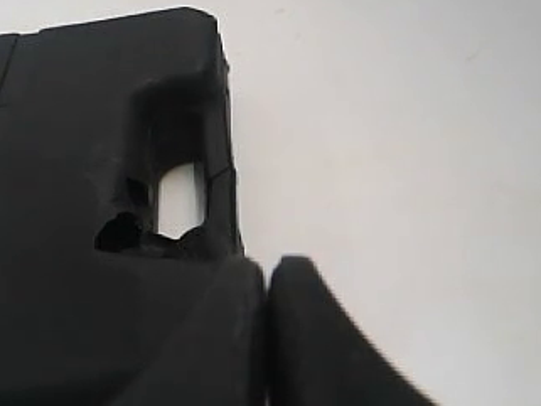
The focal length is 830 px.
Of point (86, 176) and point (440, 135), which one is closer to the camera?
point (86, 176)

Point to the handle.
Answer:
[196, 160]

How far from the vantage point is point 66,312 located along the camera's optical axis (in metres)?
0.288

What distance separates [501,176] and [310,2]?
21.7 centimetres

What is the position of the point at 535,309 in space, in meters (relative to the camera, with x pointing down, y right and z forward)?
(0.043, 0.107, 0.347)

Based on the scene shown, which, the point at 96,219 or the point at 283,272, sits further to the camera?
the point at 96,219

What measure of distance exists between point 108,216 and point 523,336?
170 mm

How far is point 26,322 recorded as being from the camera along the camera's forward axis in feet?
0.939

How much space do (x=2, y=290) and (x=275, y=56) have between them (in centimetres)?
26.7

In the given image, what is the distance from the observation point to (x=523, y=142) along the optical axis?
1.400 ft

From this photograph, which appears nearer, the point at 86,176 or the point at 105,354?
the point at 105,354

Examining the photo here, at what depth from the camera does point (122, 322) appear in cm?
28.2

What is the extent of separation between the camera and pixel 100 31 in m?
0.451

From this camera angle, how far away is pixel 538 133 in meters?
0.431

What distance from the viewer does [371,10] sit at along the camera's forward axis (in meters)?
0.546

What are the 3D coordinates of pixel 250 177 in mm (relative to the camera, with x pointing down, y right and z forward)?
(-13, -10, 428)

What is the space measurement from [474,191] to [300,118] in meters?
0.108

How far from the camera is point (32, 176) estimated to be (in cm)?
35.1
